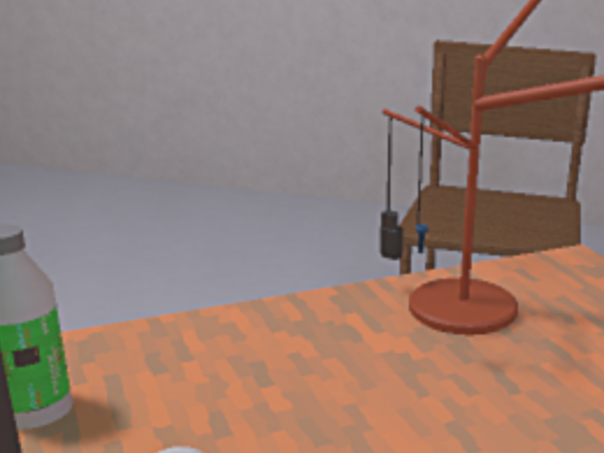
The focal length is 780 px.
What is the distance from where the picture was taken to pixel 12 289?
0.619 m

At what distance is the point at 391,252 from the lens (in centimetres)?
84.5

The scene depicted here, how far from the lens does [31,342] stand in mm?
632

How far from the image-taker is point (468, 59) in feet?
6.607

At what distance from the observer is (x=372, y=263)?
2.815 metres

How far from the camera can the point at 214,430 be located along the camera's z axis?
63.6cm

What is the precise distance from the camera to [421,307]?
80.0 cm
